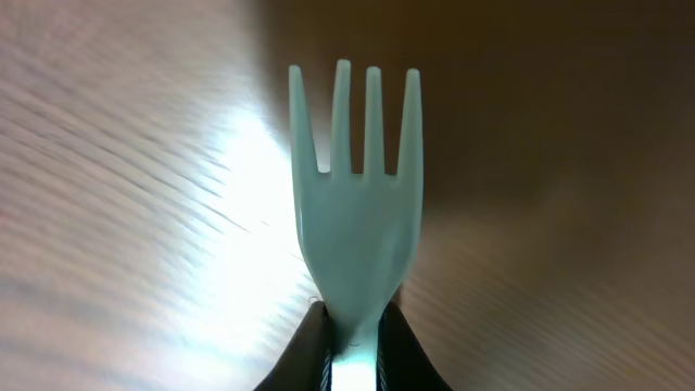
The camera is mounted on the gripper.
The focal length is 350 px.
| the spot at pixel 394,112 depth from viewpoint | 11 centimetres |
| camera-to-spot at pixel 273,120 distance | 11 centimetres |
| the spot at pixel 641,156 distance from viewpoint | 12 centimetres |
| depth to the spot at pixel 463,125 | 11 centimetres |
